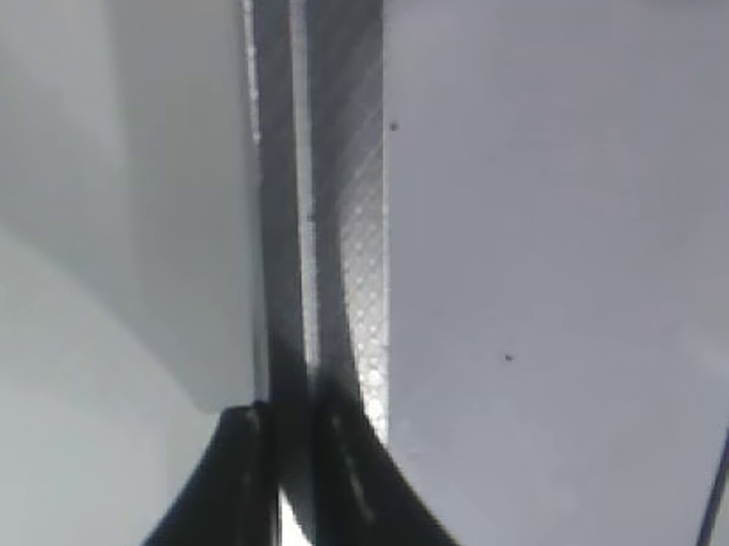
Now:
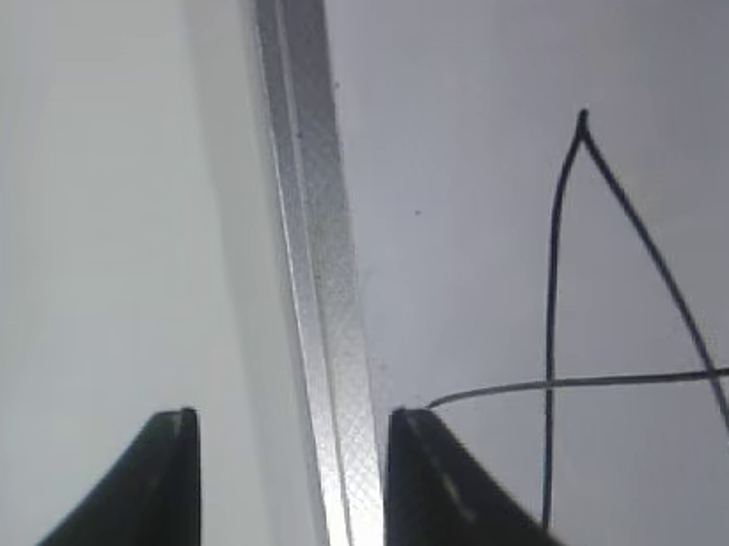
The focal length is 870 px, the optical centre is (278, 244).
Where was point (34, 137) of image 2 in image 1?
out of view
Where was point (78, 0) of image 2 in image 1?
out of view
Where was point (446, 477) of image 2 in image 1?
on the gripper
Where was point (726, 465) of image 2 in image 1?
out of view
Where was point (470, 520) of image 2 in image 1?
on the gripper
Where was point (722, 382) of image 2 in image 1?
out of view
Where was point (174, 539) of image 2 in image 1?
on the gripper
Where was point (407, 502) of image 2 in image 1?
on the gripper
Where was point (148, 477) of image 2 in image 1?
on the gripper
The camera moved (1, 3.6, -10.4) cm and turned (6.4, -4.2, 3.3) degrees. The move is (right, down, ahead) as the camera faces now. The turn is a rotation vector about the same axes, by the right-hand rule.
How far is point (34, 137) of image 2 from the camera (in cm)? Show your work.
In image 1: out of view, so can't triangulate
Estimated depth: about 23.6 cm
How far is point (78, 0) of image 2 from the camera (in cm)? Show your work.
In image 1: out of view, so can't triangulate
Estimated depth: about 22.7 cm
